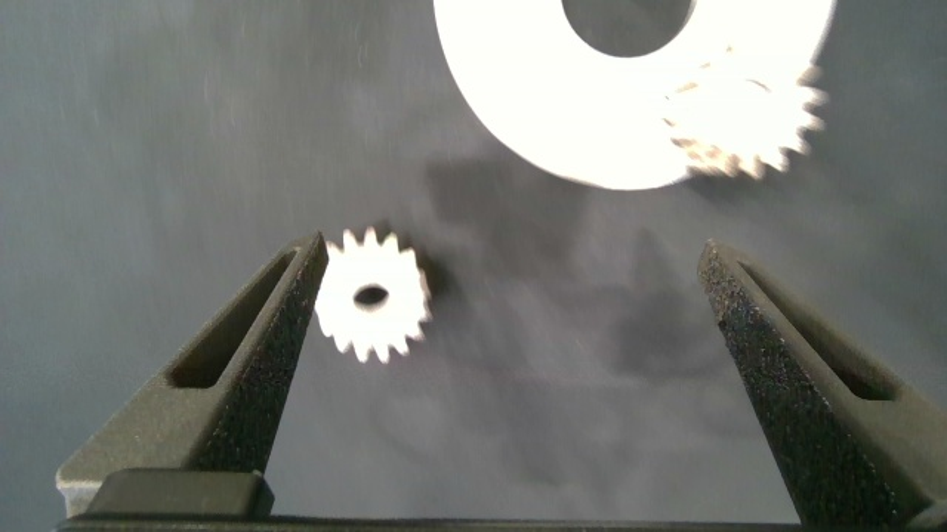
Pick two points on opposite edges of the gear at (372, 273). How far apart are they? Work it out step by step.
Actual span ~ 4.5 cm
Edge pixels: (372, 228), (372, 350)
Span in pixels = 350 - 228 = 122 px
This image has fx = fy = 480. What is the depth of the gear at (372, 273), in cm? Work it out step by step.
Depth = focal length * actual span / span in pixels = 480 * 4.5 / 122 = 17.7 cm
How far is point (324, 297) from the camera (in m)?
0.17
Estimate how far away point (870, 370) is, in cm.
8.4
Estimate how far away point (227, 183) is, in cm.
18.8
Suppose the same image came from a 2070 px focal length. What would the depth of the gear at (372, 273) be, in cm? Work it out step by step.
Depth = focal length * actual span / span in pixels = 2070 * 4.5 / 122 = 76.4 cm
